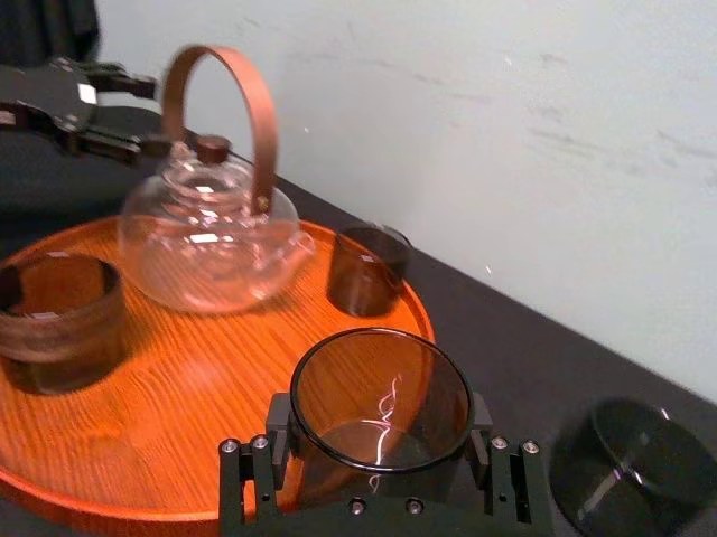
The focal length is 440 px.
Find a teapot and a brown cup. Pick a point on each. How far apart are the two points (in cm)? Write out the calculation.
Teapot: at (213, 241), depth ~ 31.2 cm
Brown cup: at (61, 297), depth ~ 28.8 cm
Offset across the image ~ 10.1 cm
Depth offset = 31.2 - 28.8 = 2.4 cm
Straight-line distance = sqrt(offset across the image**2 + depth offset**2) = sqrt(10.1**2 + 2.4**2) = 10.4 cm
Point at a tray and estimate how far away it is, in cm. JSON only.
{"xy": [115, 455], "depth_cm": 23.2}
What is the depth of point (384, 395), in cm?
19.9
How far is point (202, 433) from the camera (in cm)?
25.4
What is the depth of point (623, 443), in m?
0.274
